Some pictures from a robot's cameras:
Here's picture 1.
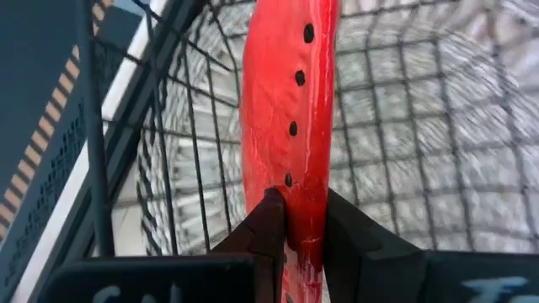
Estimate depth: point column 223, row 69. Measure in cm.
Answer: 21.7 cm.
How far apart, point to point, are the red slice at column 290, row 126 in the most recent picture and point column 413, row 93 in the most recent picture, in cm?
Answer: 16.0 cm.
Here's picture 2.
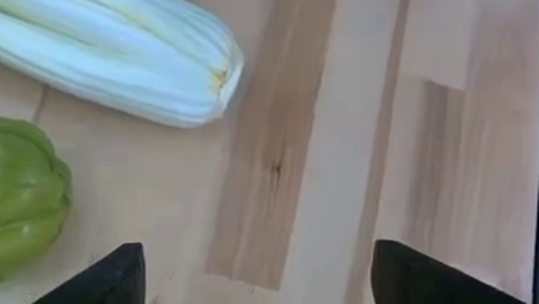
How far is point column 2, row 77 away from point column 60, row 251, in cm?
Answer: 8.7 cm.
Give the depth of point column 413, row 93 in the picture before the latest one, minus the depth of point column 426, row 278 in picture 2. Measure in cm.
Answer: 11.9 cm.
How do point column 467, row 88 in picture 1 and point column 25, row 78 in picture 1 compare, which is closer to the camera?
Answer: Point column 467, row 88 in picture 1.
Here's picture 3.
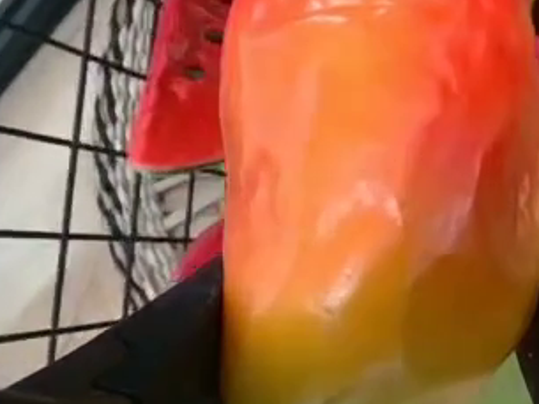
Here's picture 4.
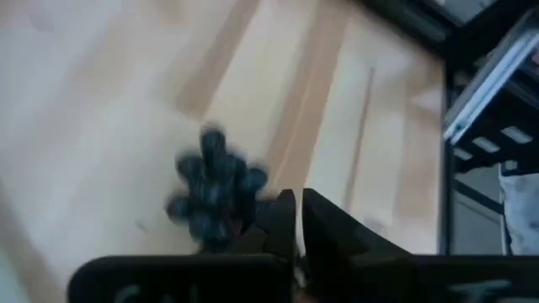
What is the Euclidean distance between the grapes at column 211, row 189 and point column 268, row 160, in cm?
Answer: 6.3 cm.
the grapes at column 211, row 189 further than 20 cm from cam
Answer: No.
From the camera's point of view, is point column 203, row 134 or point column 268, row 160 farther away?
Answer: Point column 268, row 160.
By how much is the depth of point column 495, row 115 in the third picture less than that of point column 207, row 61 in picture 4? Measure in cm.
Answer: 12.6 cm.
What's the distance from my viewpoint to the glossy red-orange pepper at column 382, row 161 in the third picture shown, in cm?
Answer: 7.5 cm.
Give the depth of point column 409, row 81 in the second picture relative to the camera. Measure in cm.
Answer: 31.0 cm.
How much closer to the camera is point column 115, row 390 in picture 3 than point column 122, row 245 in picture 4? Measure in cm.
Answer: 8.6 cm.
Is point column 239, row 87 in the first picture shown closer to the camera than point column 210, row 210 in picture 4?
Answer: No.
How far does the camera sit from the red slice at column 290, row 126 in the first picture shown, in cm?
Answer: 9.0 cm.
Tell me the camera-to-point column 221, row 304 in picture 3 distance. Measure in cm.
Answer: 9.3 cm.
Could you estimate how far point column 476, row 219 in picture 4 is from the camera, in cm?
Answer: 152.4 cm.
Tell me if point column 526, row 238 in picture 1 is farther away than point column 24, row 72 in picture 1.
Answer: No.
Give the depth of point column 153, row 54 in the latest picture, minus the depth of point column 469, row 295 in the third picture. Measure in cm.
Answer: 11.0 cm.
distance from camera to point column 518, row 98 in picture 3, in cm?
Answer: 8.0 cm.
